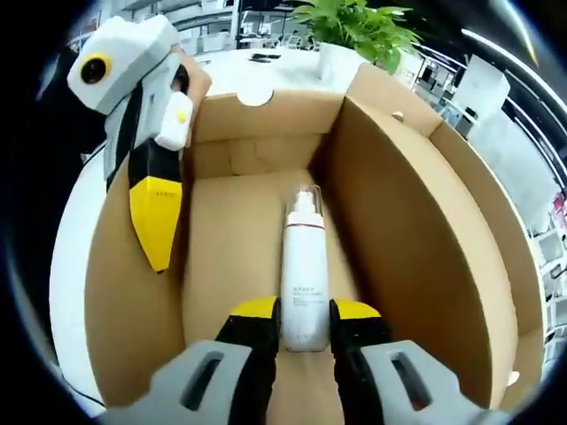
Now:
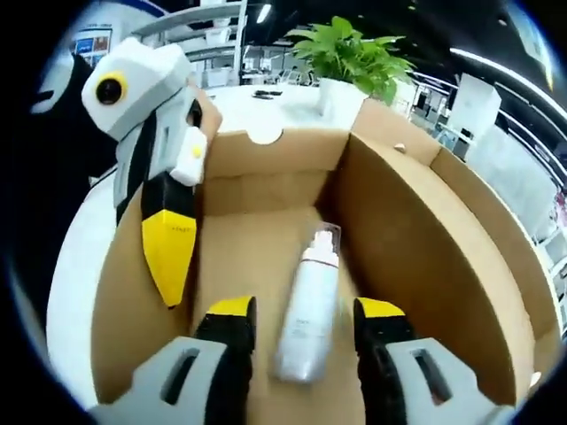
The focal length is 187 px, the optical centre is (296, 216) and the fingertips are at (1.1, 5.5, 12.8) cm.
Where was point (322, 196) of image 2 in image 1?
[314, 159]
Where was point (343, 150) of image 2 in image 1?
[337, 114]
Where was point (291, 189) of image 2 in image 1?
[283, 152]
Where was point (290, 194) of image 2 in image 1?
[282, 157]
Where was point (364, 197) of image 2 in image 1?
[357, 162]
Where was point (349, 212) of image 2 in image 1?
[341, 176]
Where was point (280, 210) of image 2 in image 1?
[271, 172]
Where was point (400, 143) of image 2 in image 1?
[399, 111]
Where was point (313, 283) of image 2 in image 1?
[304, 248]
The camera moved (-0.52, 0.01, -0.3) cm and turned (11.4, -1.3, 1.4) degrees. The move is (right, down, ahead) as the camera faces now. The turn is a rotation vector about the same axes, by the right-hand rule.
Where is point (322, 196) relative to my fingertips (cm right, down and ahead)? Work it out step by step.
Same point in image 1: (314, 159)
Lens distortion: small
Without the rotation = (314, 159) rotated by (-11.4, 1.3, -1.4) degrees = (317, 197)
Parallax in x = 317 - 322 = -5 px, too small to triangulate
Estimated depth ≈ 19.7 cm
Right of the camera = (x - centre x) * depth / focal length = (322 - 296) * 19.7 / 187 = 2.7 cm
Down from the camera = (y - centre y) * depth / focal length = (196 - 216) * 19.7 / 187 = -2.1 cm
From the fingertips = (right, down, depth) - fingertips = (2.7, -2.1, 19.7) - (1.1, 5.5, 12.8) = (1.6, -7.6, 6.9) cm
Between the fingers? no
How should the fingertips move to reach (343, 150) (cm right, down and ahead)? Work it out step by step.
Same point in image 1: (337, 114)
Lens distortion: too large to triangulate
Estimated depth ≈ 16.0 cm
Right of the camera ≈ 4.3 cm
Down from the camera ≈ -6.0 cm
From the fingertips = (right, down, depth) - fingertips = (4.3, -6.0, 16.0) - (1.1, 5.5, 12.8) = (3.2, -11.5, 3.2) cm
Between the fingers? no
